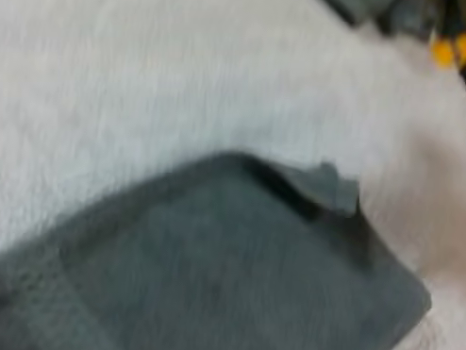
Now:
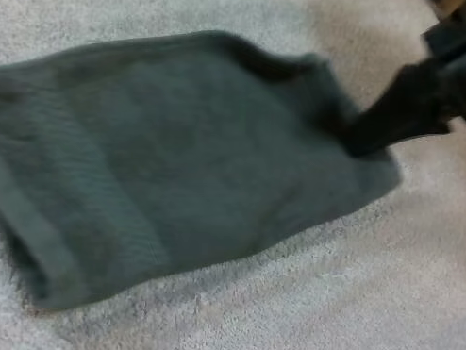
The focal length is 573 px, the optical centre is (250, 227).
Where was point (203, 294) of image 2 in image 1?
out of view
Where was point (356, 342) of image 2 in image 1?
out of view
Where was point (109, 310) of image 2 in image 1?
out of view
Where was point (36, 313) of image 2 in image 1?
out of view
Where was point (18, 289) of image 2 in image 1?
out of view
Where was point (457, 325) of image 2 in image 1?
out of view
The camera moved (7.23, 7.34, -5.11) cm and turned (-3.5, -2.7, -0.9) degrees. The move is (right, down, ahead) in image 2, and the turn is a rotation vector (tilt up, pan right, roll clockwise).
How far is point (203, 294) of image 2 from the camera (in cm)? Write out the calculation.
In image 1: out of view, so can't triangulate
Depth by eye ≈ 33.2 cm
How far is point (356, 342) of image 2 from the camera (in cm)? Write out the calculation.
In image 1: out of view, so can't triangulate
Depth by eye ≈ 38.7 cm
